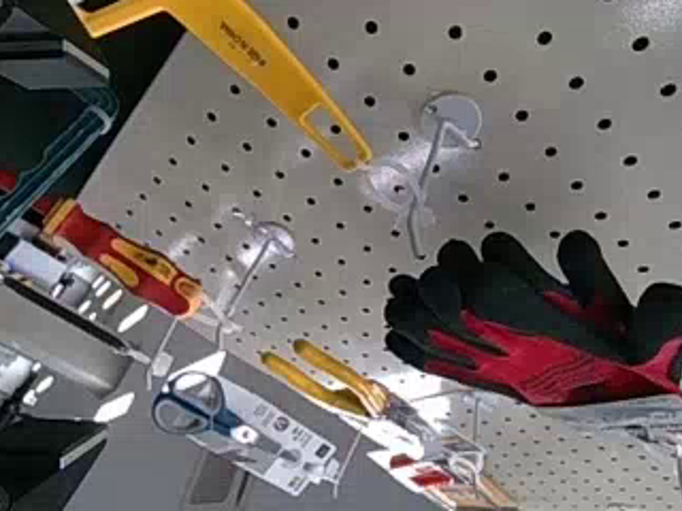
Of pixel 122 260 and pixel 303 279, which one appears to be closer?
pixel 122 260

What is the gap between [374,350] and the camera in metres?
0.459

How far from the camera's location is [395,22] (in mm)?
224

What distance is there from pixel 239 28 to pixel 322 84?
0.331 feet

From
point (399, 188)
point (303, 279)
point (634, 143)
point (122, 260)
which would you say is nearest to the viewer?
point (634, 143)

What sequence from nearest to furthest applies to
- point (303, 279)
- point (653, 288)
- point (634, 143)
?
point (653, 288) < point (634, 143) < point (303, 279)

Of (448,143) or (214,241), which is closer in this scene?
(448,143)

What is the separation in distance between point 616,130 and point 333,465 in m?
0.463

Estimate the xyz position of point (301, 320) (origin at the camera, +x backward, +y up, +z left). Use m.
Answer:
(-0.449, -0.063, 0.039)

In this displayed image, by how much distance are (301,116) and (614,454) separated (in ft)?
1.726

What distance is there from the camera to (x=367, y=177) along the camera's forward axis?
300mm

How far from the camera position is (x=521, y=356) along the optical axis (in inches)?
9.04

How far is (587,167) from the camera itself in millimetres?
259

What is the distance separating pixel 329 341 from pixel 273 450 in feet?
0.469

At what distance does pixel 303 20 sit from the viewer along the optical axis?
234 millimetres

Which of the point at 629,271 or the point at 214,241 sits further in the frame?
the point at 214,241

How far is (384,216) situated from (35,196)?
0.207 metres

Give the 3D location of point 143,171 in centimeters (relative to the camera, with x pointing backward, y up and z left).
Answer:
(-34.4, 6.4, 14.9)

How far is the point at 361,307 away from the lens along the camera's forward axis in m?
0.411

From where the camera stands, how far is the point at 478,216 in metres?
0.302

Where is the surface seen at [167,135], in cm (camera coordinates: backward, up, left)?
(-31.2, 8.3, 11.9)

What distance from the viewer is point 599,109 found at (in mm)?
234

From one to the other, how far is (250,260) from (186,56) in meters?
0.180
